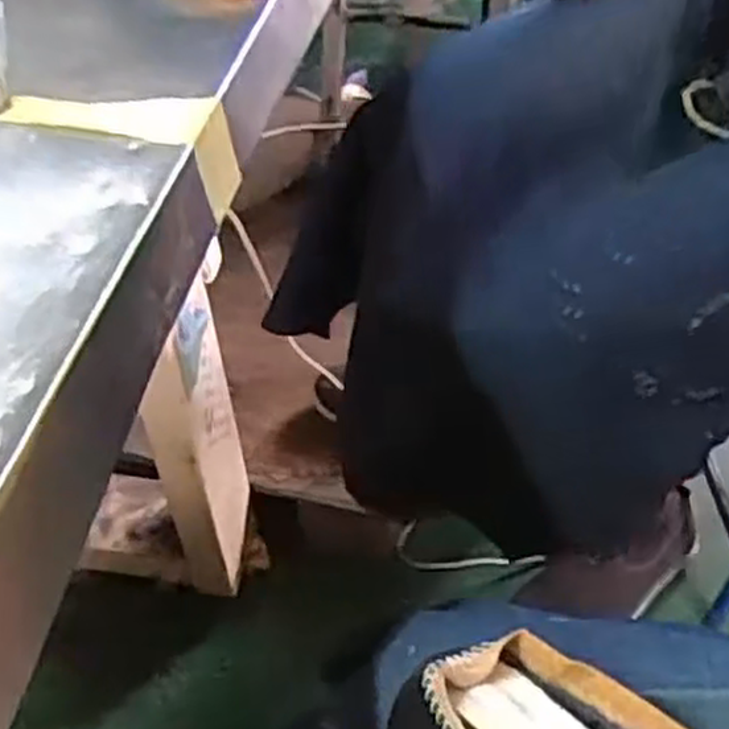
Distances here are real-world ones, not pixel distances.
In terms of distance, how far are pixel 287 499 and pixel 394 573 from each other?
141mm

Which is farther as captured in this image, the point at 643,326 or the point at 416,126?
the point at 416,126

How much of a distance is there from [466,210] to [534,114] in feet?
0.275

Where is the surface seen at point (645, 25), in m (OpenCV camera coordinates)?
(0.196, -0.236, 0.705)

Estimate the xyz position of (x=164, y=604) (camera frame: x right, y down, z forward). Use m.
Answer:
(-0.207, 0.248, 1.021)

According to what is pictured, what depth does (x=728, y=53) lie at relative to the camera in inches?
26.74

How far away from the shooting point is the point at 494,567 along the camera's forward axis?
105.7 centimetres

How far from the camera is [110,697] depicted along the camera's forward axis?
3.232 ft

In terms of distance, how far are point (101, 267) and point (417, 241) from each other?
0.315 m

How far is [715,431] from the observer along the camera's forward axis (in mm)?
712

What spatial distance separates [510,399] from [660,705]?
27.2cm

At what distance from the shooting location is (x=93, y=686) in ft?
3.215

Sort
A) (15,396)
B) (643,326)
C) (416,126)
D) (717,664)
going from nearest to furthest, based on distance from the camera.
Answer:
1. (15,396)
2. (717,664)
3. (643,326)
4. (416,126)

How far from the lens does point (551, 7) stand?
0.716 metres

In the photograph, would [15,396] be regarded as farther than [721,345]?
No

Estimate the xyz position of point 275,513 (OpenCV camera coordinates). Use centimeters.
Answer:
(-9.5, 15.9, 105.6)

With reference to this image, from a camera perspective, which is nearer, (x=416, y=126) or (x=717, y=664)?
(x=717, y=664)

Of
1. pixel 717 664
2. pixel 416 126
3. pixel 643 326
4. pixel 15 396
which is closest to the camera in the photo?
pixel 15 396

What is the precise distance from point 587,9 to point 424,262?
217mm

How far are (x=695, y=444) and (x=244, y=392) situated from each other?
573 millimetres

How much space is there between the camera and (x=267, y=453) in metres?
1.072

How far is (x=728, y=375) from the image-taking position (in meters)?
0.685

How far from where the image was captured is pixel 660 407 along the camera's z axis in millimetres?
687
